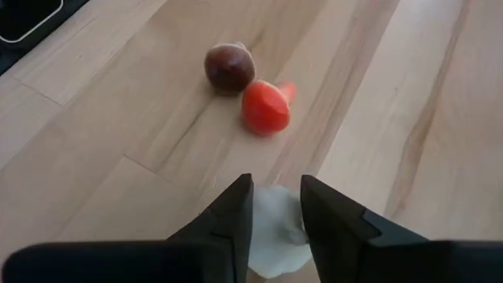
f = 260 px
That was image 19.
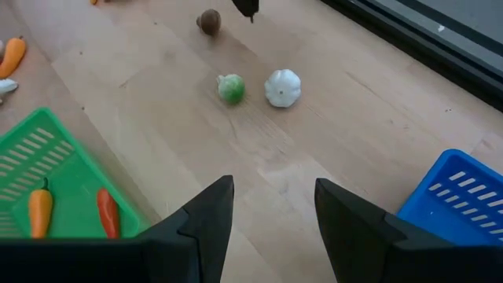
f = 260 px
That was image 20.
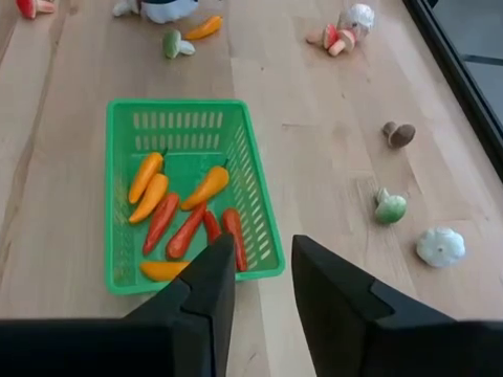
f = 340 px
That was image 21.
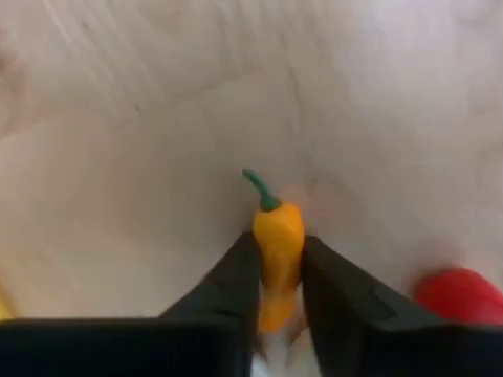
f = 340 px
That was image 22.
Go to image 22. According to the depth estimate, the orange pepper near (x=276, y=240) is 3.7 in from the camera.
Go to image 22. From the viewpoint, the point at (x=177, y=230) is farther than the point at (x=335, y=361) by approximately 1.4 in.
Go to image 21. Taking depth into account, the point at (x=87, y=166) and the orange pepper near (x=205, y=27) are 8.8 in apart.
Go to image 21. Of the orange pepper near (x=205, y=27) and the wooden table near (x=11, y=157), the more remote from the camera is the orange pepper.
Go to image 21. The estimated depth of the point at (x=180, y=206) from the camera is 11.3 in.
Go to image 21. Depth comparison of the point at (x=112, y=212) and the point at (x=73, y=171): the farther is the point at (x=73, y=171).
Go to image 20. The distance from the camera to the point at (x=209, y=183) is 9.5 in.
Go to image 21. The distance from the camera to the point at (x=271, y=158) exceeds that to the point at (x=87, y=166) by 2.0 in.
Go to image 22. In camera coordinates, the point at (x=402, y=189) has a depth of 3.8 in.
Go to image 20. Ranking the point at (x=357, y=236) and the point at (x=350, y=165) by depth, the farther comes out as the point at (x=350, y=165).
